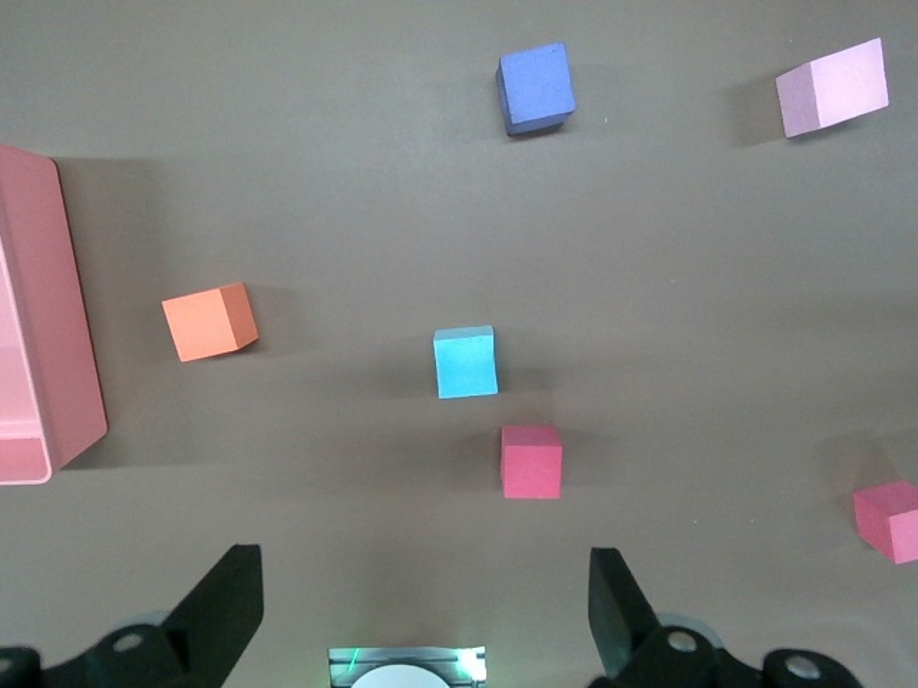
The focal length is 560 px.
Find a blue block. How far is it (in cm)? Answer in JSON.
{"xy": [464, 350], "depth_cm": 54.2}
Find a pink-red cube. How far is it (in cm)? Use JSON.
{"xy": [531, 447], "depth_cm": 56.3}
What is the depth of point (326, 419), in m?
0.62
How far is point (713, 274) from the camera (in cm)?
58.8
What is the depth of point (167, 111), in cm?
55.3
